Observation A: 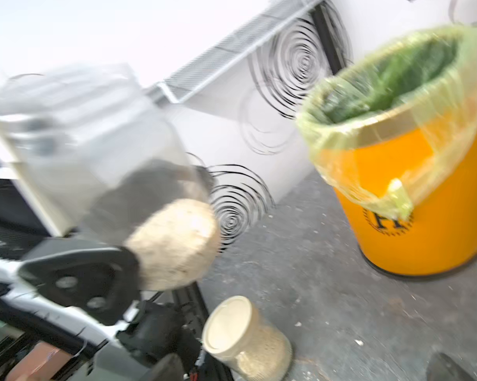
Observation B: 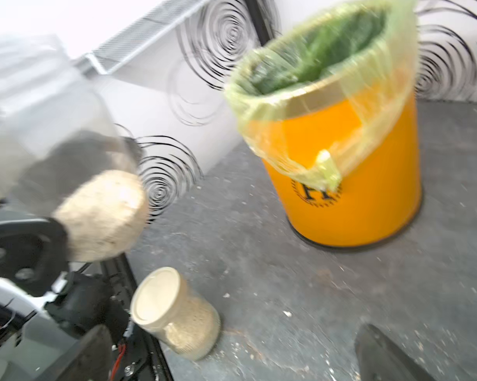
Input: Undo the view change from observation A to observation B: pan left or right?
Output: Left
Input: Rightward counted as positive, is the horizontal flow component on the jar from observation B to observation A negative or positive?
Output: Positive
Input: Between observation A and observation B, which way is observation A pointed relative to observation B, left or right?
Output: Left
